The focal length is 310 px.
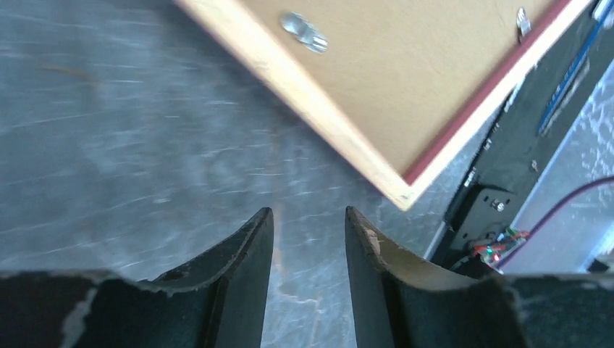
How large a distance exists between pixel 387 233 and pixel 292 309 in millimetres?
95

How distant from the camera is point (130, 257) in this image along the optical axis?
0.160 metres

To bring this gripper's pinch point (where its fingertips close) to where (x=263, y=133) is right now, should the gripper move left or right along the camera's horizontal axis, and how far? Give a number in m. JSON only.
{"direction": "left", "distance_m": 0.023}

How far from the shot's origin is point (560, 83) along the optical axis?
265 millimetres

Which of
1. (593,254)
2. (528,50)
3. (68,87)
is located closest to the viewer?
(68,87)

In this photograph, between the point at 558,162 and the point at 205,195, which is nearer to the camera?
the point at 205,195

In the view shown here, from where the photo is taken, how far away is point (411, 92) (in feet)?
0.608

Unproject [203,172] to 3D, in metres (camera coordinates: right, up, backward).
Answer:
(-0.055, 0.001, -0.158)

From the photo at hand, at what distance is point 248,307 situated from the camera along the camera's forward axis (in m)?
0.085

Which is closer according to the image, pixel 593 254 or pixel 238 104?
pixel 238 104

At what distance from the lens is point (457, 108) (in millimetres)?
210

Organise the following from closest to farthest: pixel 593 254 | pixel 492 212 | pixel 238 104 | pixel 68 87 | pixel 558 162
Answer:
pixel 68 87 < pixel 238 104 < pixel 492 212 < pixel 558 162 < pixel 593 254

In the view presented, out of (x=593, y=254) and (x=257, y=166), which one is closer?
(x=257, y=166)

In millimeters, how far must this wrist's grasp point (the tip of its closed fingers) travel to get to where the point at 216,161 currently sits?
54

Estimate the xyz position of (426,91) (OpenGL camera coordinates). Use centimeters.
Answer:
(7.0, 5.1, -19.0)

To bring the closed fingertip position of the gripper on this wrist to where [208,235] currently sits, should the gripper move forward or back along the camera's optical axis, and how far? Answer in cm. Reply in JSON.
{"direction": "forward", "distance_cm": 2.7}

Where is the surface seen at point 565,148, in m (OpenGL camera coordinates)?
(0.261, 0.027, -0.320)

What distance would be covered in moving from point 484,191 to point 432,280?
0.249 meters

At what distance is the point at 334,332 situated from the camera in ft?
0.926

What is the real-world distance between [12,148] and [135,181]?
0.142 ft

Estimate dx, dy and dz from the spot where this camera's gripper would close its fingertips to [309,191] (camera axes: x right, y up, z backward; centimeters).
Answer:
(0.1, 0.9, -4.6)

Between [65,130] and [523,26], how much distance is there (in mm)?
261

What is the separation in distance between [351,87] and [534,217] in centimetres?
32.2

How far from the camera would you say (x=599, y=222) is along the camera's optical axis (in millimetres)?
478

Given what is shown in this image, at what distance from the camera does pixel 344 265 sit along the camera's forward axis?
0.803ft

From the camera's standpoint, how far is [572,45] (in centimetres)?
25.0

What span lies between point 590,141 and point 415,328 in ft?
1.345
